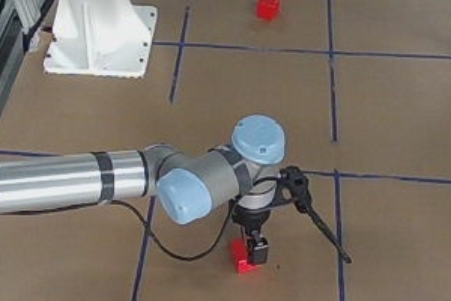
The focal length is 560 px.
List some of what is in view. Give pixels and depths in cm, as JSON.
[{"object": "red block", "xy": [268, 5], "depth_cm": 151.8}, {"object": "white central pedestal column", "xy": [96, 30], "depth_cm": 137.6}]
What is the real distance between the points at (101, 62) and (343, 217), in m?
0.724
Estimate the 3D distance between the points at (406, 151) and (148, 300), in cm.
66.9
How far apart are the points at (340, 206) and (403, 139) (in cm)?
25.4
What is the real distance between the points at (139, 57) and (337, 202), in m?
0.637
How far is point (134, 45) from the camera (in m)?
1.449
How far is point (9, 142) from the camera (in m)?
1.289
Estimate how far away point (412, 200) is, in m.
1.198
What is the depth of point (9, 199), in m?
0.759
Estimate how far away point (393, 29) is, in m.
1.520
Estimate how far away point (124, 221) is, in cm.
116.7
